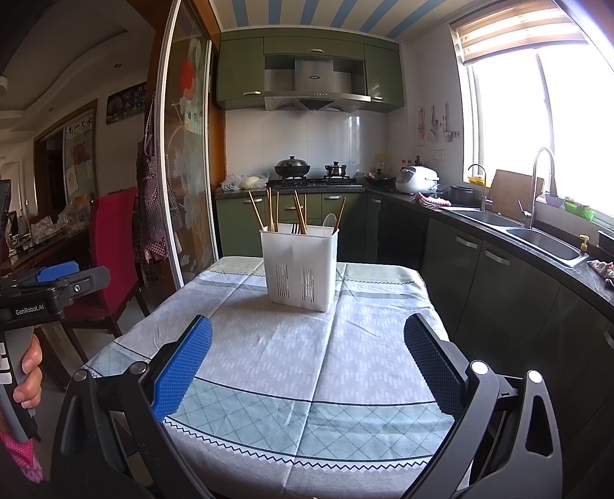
[request] Checking: how far is the point at [276, 435] from my camera right now, in meters?
[reply] 0.22 m.
[request] What's the camera depth reading for the point at [236, 70], in meters?
[reply] 1.56 m.
[request] Given the point at [206, 128] and the point at [420, 225], return the one closer to the camera.
[reply] The point at [420, 225].
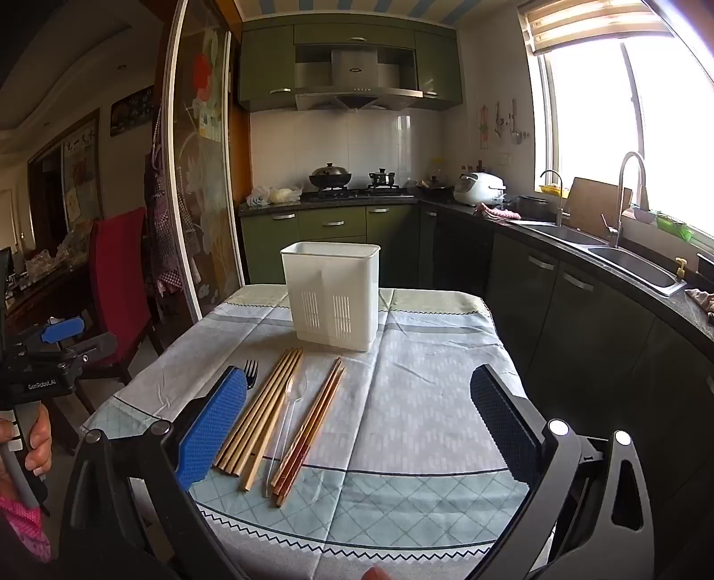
[request] Checking: how far is the point at [343, 82] from my camera right now, in meters?
[reply] 1.63 m.
[request] What's the camera depth reading for the point at [581, 209], in meters?
[reply] 0.98 m.
[request] Given the point at [427, 370] and the point at [360, 186], return the one closer to the camera.
[reply] The point at [427, 370].
